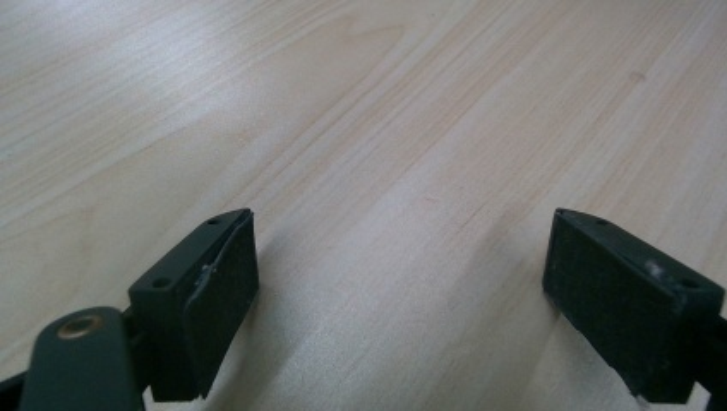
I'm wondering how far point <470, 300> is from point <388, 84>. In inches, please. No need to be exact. 3 in
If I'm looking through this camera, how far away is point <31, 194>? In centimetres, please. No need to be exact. Approximately 12 cm.
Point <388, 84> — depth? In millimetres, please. Roughly 141 mm.
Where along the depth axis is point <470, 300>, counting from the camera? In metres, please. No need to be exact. About 0.10 m from the camera.
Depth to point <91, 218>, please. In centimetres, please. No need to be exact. Point <91, 218> sits about 11 cm away.
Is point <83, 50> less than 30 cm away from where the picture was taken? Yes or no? Yes
